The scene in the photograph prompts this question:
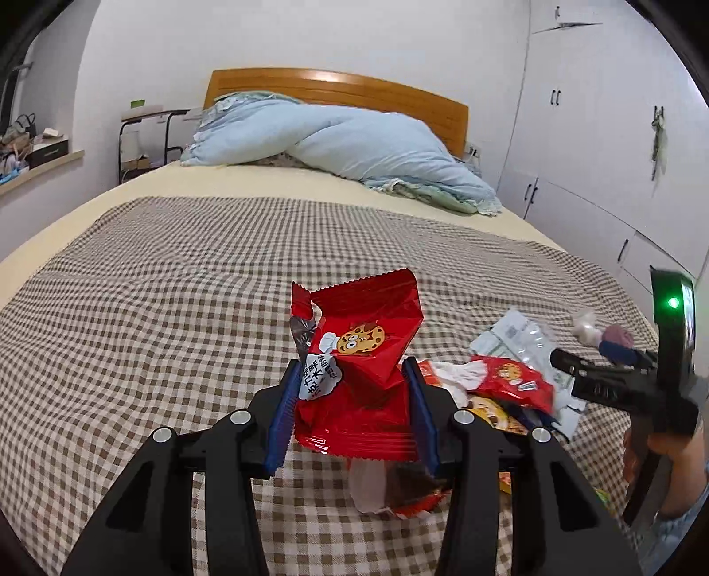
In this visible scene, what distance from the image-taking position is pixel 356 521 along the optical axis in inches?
4.76

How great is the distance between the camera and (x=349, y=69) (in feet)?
4.239

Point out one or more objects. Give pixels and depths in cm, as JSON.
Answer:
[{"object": "orange snack bag", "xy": [399, 492], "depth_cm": 11.4}, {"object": "red cookie wrapper", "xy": [361, 367], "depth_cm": 10.2}, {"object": "checked blanket", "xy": [155, 310], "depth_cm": 23.4}]

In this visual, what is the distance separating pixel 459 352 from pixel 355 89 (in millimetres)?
1714

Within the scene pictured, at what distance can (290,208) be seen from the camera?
56.3 centimetres

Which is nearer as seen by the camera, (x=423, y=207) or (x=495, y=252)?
(x=495, y=252)

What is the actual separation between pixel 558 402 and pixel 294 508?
0.258 metres

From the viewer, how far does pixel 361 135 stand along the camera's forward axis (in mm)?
893

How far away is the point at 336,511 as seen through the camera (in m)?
0.126

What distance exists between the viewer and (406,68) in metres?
1.304

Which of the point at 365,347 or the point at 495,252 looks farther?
the point at 495,252

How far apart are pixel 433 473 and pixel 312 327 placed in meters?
0.087

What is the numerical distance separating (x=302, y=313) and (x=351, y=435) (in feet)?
0.208

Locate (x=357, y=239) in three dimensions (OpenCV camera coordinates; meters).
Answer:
(0.012, -0.106, 0.482)

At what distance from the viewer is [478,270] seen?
47.9cm

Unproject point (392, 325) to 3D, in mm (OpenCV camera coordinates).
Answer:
(19, 12, 120)

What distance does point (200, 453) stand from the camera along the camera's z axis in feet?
0.198

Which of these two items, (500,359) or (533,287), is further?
(533,287)
